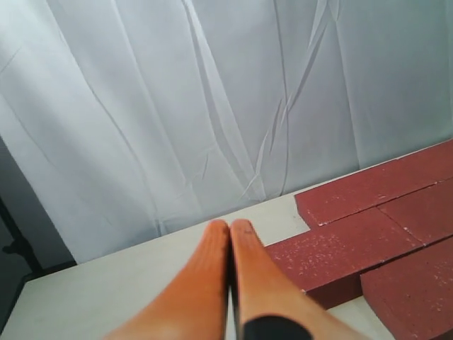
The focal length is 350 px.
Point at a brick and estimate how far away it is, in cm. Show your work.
Pixel: (324, 260)
Endpoints: (334, 221), (361, 293)
Apparent size = √((361 - 334)² + (293 - 221)²) = 77 px
Physical size ≈ 12.5 cm
Depth = focal length · physical size / apparent size = 350 · 12.5 / 77 = 56.8 cm
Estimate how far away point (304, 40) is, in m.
0.720
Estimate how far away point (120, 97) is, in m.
0.684
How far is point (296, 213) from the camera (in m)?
0.752
